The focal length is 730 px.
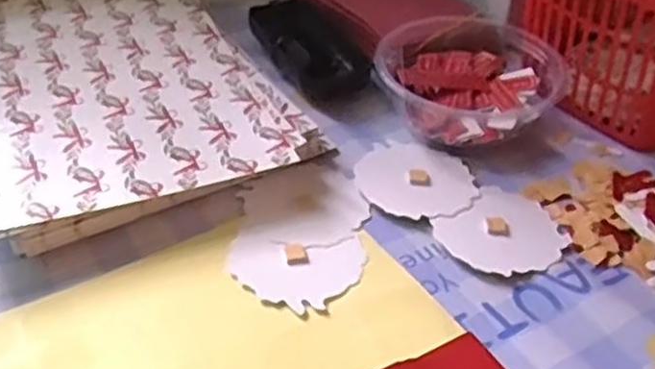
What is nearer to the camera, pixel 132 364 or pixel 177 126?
pixel 132 364

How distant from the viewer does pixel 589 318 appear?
1.166ft

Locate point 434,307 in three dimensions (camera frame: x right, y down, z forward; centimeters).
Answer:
(5.2, 6.0, 36.1)

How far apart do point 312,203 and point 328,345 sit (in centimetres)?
9.8

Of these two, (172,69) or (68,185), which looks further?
(172,69)

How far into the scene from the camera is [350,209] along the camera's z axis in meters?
0.41

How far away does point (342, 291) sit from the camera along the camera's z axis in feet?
1.20

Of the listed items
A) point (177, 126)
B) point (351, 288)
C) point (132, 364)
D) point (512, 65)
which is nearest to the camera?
point (132, 364)

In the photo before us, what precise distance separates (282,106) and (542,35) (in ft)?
0.57

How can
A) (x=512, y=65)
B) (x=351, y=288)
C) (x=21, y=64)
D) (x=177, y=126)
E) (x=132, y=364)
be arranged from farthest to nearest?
(x=512, y=65), (x=21, y=64), (x=177, y=126), (x=351, y=288), (x=132, y=364)

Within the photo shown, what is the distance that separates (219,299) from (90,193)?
0.291 feet

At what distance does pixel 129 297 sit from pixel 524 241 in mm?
206

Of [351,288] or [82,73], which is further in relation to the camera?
[82,73]

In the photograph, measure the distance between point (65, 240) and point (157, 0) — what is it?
0.24 metres

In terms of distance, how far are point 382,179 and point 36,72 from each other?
9.08 inches

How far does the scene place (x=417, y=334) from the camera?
1.137 ft

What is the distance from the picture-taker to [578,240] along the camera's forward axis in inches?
15.65

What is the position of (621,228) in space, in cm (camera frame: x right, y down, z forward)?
(15.9, 2.4, 40.0)

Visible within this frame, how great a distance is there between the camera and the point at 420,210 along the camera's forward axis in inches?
15.97

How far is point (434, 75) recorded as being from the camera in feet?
1.56

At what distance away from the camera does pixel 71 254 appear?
37.7 cm

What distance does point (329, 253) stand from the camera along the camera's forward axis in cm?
38.3

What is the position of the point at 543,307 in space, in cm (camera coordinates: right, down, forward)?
(10.5, 6.0, 36.1)
